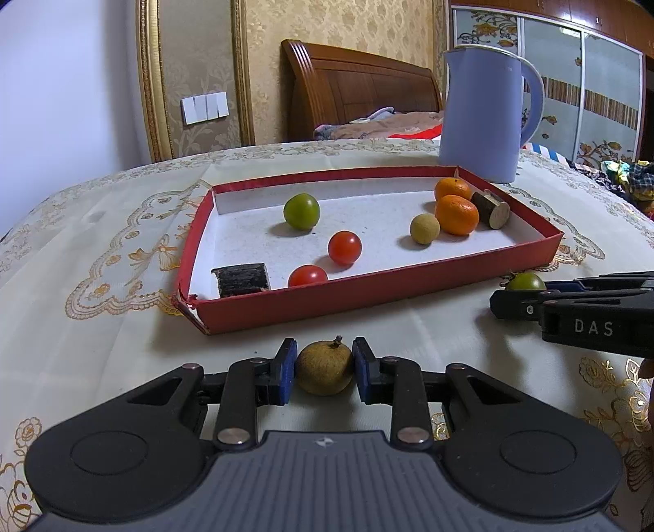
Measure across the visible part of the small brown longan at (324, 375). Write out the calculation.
Actual span ≈ 2.7 cm
Endpoints: (324, 340), (324, 396)
Span in pixels = 396 - 340 = 56 px
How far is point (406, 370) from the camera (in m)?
0.094
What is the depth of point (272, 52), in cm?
99.7
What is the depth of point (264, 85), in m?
1.040
